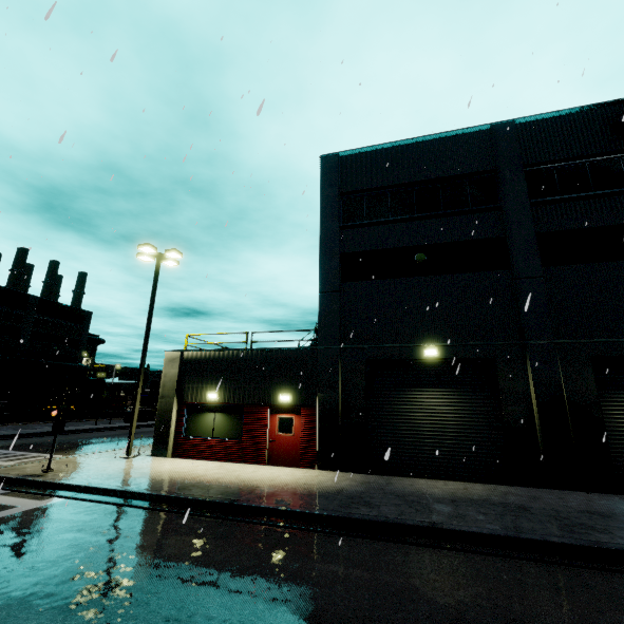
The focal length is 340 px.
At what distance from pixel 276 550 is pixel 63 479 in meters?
8.33

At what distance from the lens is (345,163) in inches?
674

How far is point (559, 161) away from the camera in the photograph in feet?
46.6

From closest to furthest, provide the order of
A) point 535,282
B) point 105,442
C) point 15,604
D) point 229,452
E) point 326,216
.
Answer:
point 15,604 → point 535,282 → point 229,452 → point 326,216 → point 105,442

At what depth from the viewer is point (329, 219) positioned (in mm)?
16322

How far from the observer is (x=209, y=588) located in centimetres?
546

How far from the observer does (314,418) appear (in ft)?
47.2

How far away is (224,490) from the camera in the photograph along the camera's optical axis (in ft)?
33.6

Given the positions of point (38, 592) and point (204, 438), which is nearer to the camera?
point (38, 592)

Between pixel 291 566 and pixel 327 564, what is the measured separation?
2.19 feet

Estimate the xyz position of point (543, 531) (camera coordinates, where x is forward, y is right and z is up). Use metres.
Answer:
(7.56, 5.04, -4.76)

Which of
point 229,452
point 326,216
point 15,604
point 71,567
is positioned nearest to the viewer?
point 15,604

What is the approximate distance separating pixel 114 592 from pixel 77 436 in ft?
82.7

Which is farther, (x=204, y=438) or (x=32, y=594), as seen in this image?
(x=204, y=438)

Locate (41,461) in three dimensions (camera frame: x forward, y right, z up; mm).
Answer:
(13915, -11081, -6111)

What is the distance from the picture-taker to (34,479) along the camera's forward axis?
10.9 m

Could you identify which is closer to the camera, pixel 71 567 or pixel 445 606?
pixel 445 606

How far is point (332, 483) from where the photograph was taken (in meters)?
11.5

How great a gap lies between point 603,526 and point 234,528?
8508mm

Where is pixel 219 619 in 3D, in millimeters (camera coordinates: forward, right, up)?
(4715, -1267, -4175)

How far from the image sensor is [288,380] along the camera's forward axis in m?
15.1

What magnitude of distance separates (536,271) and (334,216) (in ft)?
28.9

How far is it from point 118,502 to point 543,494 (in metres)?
12.6
